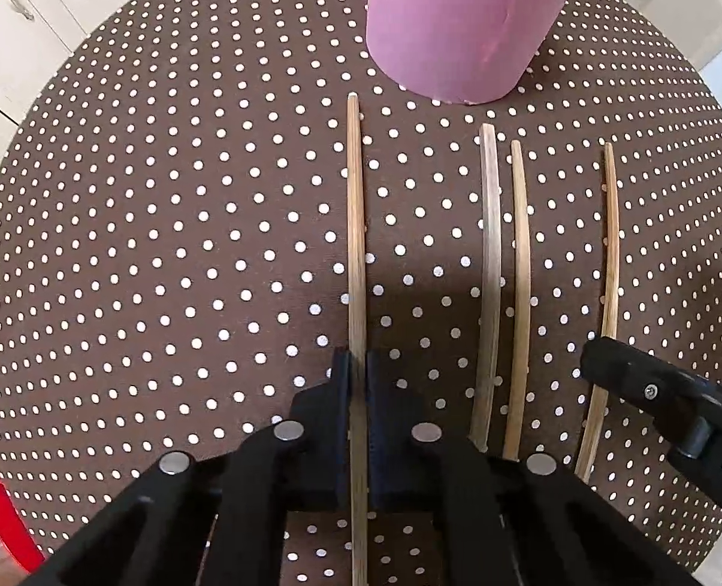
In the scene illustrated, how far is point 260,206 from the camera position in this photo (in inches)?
5.46

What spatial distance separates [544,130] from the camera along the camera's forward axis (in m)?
0.15

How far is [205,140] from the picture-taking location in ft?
0.47

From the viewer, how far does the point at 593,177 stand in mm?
146

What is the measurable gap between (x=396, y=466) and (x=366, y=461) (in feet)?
0.18

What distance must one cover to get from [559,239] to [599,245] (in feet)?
0.08

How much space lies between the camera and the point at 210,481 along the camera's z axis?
0.220 ft

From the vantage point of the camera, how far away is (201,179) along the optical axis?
139 mm

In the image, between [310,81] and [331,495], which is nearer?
[331,495]

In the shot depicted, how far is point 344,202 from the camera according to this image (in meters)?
0.14

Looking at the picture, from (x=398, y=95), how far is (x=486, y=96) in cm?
4.0

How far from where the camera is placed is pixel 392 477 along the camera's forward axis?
0.07 metres

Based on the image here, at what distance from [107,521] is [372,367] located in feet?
0.28

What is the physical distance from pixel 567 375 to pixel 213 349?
0.467 ft

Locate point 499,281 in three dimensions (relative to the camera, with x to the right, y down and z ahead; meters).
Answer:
(0.053, -0.004, 0.136)

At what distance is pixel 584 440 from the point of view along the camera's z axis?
0.13 meters

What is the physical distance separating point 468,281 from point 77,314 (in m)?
0.17

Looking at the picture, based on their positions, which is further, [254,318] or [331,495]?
[254,318]

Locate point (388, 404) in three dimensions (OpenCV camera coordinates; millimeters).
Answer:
(7, 29, 93)

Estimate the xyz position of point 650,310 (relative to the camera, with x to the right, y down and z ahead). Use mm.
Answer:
(141, 11, 139)

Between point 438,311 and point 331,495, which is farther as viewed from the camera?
point 438,311
